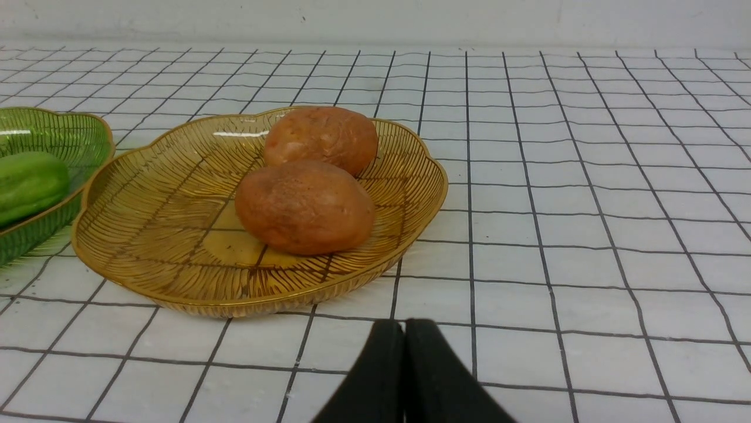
Along the image's vertical axis, the green plate at pixel (71, 136) is displaced from the amber plate at pixel (160, 237) in this direction: up.
The potato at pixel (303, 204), when compared with the amber plate at pixel (160, 237) in the photo, sits on the right.
The green plate at pixel (71, 136), when compared with the potato in the photo, sits on the left.
